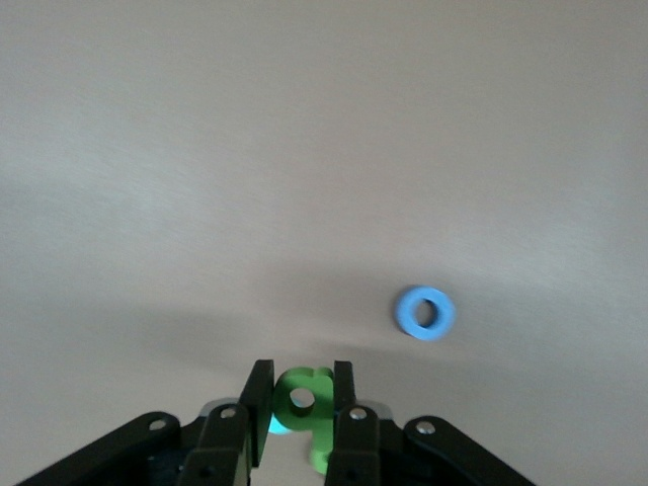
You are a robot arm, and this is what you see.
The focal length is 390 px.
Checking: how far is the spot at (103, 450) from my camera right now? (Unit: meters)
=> Roughly 0.101 meters.
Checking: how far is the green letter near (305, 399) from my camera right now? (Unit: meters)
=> Roughly 0.160 meters.
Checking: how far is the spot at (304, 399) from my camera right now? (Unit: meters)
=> Roughly 0.160 meters.
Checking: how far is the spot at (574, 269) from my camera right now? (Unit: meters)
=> Roughly 0.257 meters.
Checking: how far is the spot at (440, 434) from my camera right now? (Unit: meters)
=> Roughly 0.108 meters.
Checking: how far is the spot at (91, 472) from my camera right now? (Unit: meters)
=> Roughly 0.093 meters.
